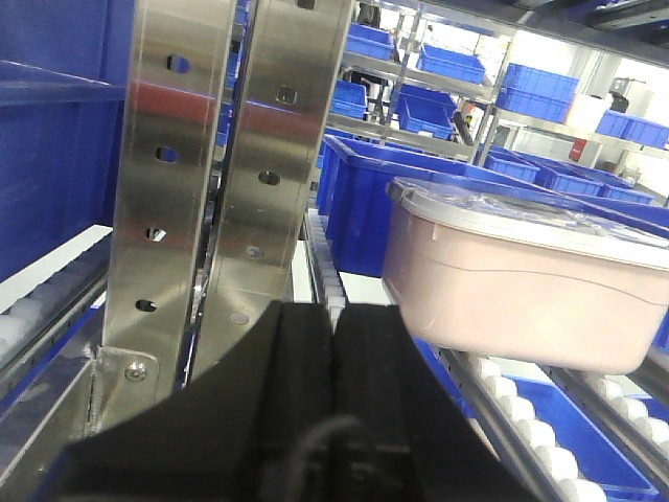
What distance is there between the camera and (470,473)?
0.065 metres

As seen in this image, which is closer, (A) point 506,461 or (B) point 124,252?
(B) point 124,252

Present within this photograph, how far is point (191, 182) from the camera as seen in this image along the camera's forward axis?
0.284 meters

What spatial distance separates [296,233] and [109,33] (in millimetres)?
413

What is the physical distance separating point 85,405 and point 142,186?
0.146m

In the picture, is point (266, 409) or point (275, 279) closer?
point (266, 409)

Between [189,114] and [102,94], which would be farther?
[102,94]

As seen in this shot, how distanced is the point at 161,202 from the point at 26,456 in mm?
141

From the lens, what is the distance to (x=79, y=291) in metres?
0.463

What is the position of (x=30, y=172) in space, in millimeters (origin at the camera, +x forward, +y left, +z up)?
(444, 249, 48)

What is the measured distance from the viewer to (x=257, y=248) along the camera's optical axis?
12.38 inches

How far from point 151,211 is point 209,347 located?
0.103 metres

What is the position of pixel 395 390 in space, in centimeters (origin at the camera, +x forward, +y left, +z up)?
(8.4, -1.2, -2.6)

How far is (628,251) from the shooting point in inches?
19.35

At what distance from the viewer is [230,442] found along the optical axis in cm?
6.6

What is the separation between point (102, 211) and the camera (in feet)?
2.042

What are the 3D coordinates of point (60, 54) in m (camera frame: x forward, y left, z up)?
(0.674, 0.340, 0.225)

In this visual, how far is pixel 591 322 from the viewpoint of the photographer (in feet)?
1.706

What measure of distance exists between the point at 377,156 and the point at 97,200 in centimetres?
48.8

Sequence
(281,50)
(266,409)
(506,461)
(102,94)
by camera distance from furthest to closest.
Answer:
1. (102,94)
2. (506,461)
3. (281,50)
4. (266,409)

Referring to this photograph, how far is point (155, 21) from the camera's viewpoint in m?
0.249

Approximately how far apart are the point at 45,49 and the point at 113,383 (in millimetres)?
542

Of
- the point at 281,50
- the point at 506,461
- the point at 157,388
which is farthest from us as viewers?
the point at 506,461
